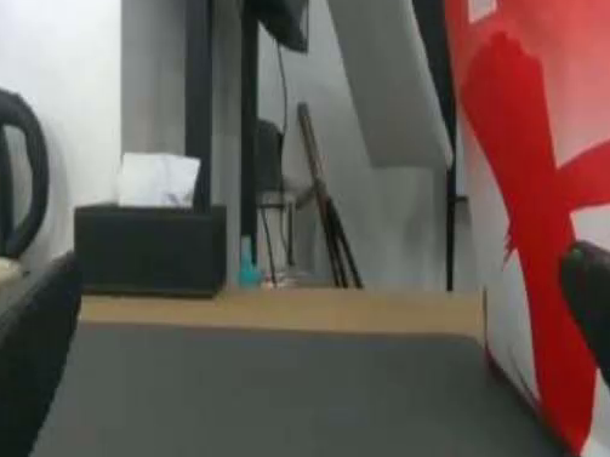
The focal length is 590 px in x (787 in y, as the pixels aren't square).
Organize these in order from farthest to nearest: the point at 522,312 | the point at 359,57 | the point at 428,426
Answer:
the point at 359,57, the point at 428,426, the point at 522,312

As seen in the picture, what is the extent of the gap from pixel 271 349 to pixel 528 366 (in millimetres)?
279

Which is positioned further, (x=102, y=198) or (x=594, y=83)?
(x=102, y=198)

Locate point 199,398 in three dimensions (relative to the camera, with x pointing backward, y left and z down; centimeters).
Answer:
(-46.4, 8.1, 10.0)

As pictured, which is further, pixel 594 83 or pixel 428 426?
pixel 428 426

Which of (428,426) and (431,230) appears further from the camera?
(431,230)

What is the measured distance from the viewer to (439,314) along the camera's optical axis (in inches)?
30.79

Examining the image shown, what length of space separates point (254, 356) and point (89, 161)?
496 millimetres

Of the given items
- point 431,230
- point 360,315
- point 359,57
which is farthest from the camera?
point 431,230

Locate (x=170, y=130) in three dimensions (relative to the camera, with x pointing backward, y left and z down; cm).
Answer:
(-111.5, 25.3, -13.9)

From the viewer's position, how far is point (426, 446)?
396 millimetres

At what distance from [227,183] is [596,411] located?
3.311ft

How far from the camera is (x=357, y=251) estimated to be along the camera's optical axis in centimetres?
390.3

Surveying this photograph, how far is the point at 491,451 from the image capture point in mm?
395

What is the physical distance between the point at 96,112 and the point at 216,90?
0.980 ft

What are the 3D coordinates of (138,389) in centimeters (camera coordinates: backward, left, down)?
(-47.7, 13.3, 9.8)

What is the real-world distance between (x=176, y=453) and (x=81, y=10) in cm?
70.6

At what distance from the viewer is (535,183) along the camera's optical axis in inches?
13.68

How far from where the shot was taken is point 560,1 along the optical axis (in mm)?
326

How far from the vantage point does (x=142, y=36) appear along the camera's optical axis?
3.227 feet

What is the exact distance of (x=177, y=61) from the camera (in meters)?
1.14

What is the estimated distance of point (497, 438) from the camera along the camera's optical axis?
41.2 centimetres

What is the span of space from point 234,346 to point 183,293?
23.8 centimetres
